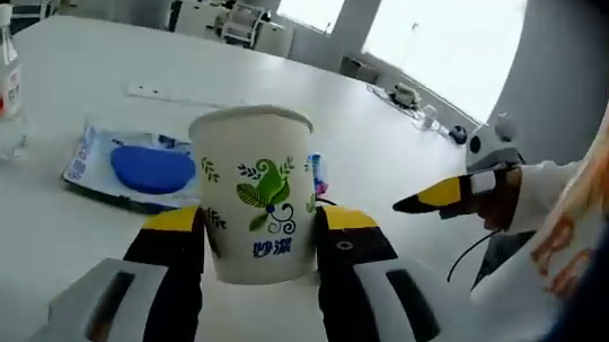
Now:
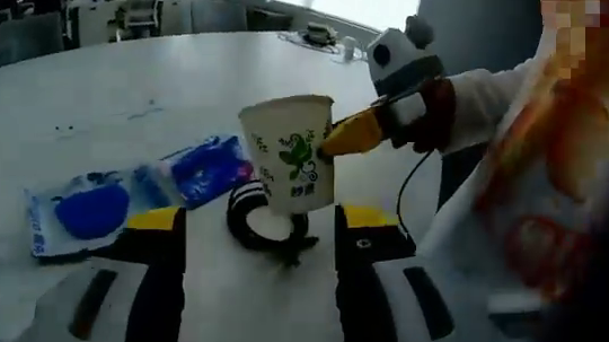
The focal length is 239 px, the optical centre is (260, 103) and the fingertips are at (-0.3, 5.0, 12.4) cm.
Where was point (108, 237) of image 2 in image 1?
[158, 197]
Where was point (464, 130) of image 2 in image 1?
[524, 213]
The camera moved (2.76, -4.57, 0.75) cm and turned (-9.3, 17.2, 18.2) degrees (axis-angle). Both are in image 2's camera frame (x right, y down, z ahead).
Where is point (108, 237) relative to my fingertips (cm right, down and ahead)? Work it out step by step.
Match in image 1: (158, 197)
Lens distortion: too large to triangulate
Estimated depth ~ 20.2 cm
Right of the camera ~ -17.6 cm
Down from the camera ~ 15.6 cm
From the fingertips = (right, down, depth) - fingertips = (-17.6, 15.6, 20.2) - (-0.3, 5.0, 12.4) = (-17.3, 10.6, 7.8) cm
Between the fingers? no
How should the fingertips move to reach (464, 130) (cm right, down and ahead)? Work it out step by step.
Match in image 1: (524, 213)
Lens distortion: too large to triangulate
Estimated depth ~ 18.7 cm
Right of the camera ~ 22.1 cm
Down from the camera ~ 3.0 cm
From the fingertips = (right, down, depth) - fingertips = (22.1, 3.0, 18.7) - (-0.3, 5.0, 12.4) = (22.4, -2.0, 6.3) cm
Between the fingers? no
